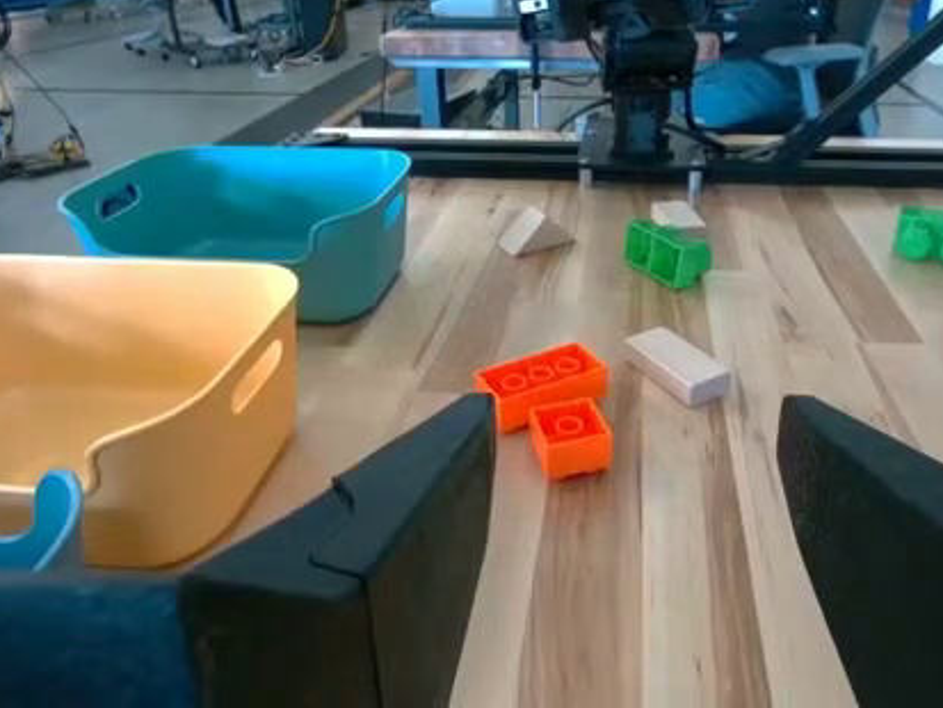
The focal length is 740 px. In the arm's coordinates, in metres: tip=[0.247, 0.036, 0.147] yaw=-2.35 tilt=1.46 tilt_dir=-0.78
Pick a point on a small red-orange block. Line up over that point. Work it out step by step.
Small red-orange block: at (569, 425)
Spot straight below the gripper: below the picture
Error right in the picture ≈ -0.019 m
Error up in the picture ≈ 0.207 m
Picture right, in the arm's axes = (cos(yaw), sin(yaw)) = (cos(-2.35), sin(-2.35)) = (-0.703, -0.711)
Picture up, in the arm's axes = (-sin(yaw), cos(yaw)) = (0.711, -0.703)
Move = error right · picture right + error up · picture up = -0.019 · (-0.703, -0.711) + 0.207 · (0.711, -0.703) = (0.161, -0.132) m
New position = tip + move = (0.247, 0.036) + (0.161, -0.132) = (0.408, -0.096) m
Distance to move = √(0.161² + (-0.132)²) = 0.208 m
Lined up before moving (within 0.02 m)? 0.208 ≥ 0.02, so no
